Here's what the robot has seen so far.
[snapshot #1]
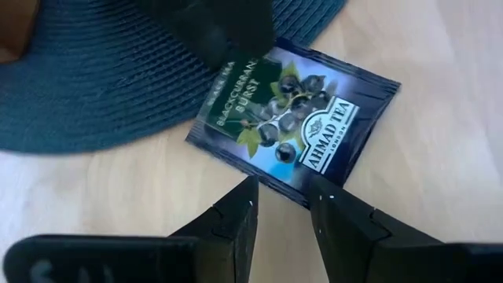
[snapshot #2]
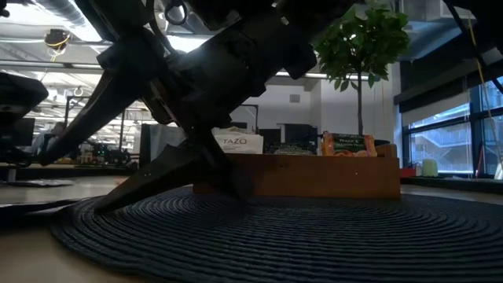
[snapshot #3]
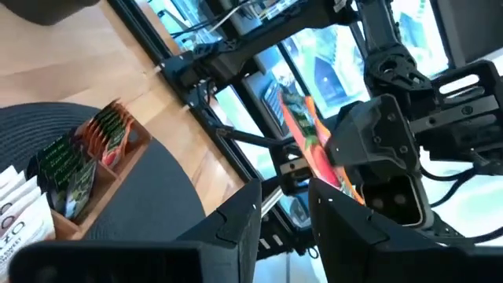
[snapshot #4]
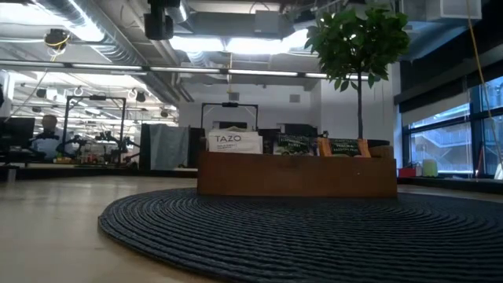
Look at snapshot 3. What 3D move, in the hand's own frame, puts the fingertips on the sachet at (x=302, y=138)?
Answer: 0.021 m right; 0.003 m up; 0.059 m forward
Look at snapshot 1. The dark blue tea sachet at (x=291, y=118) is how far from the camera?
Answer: about 0.117 m
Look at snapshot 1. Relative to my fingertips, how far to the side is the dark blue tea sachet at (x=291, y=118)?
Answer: 0.007 m right
